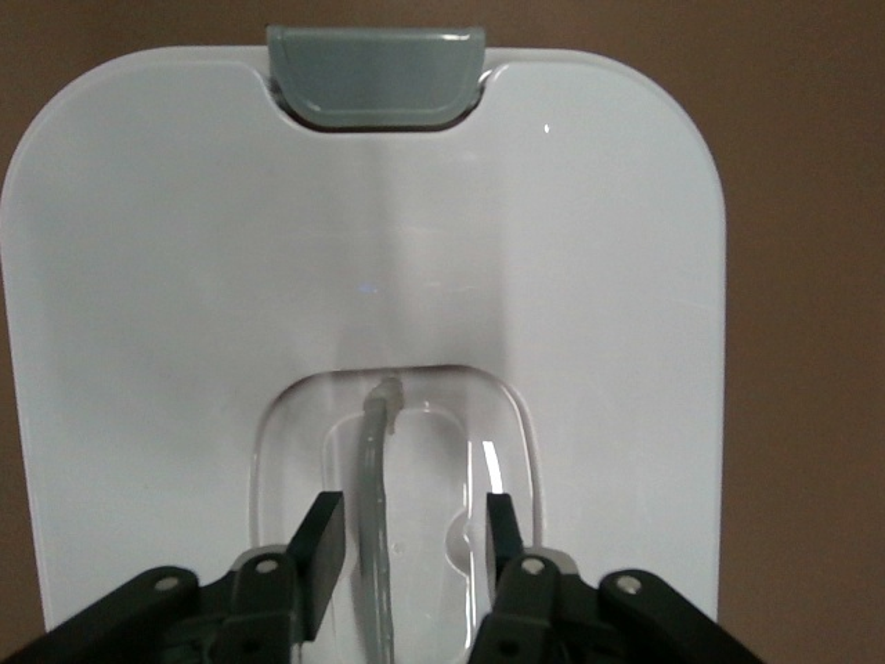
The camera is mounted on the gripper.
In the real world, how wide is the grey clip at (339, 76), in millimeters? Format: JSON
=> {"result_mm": 28}
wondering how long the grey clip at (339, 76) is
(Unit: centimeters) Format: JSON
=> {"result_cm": 6.0}
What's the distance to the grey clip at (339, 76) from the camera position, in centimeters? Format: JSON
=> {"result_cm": 15.5}
